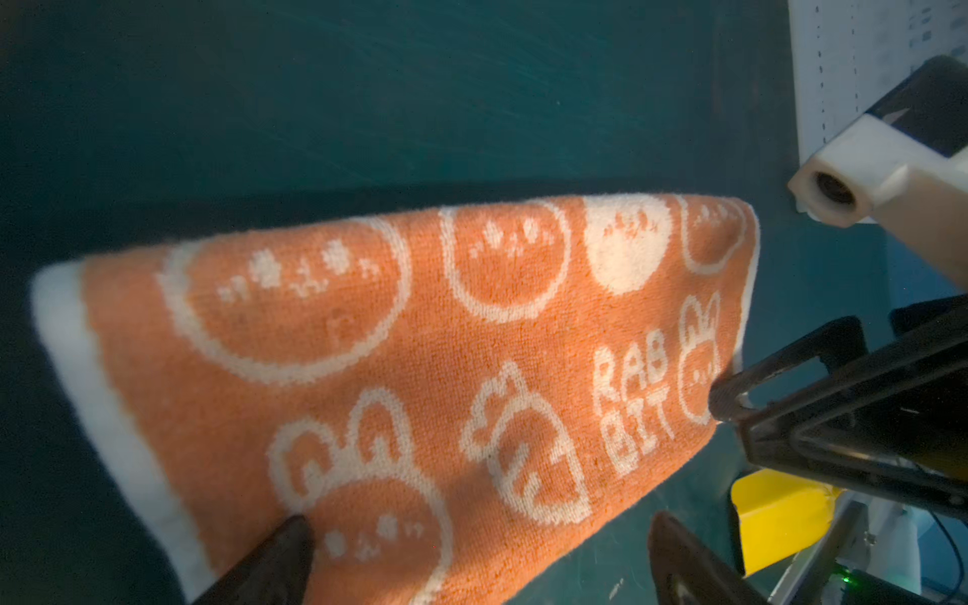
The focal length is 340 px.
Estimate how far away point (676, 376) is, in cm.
16.0
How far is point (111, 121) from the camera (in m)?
0.076
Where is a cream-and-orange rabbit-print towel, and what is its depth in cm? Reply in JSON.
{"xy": [435, 379], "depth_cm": 10.1}
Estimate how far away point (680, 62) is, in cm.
17.4
